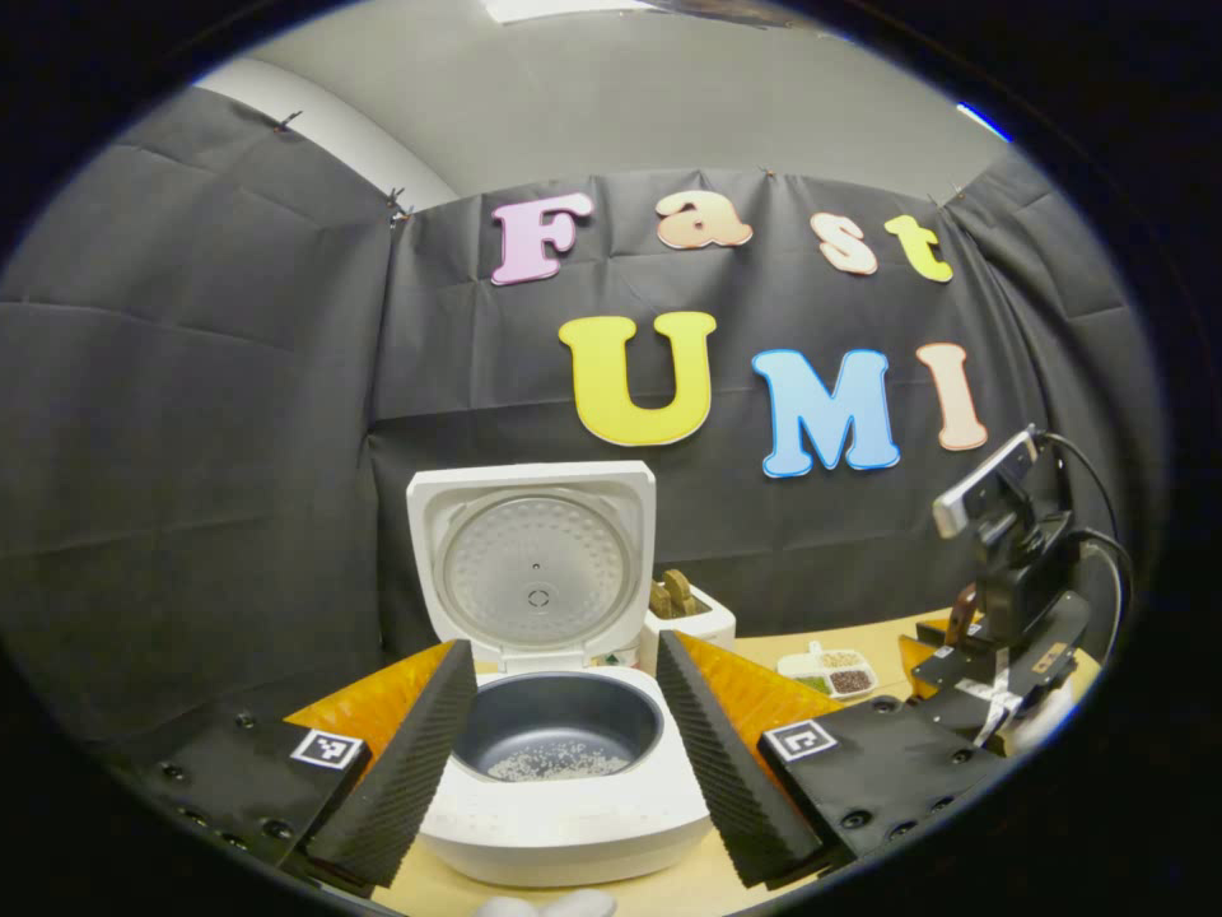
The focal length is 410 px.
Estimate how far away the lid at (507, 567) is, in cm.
45.6
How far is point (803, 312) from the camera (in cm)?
80.2
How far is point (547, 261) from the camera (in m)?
0.989
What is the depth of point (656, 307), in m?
0.902
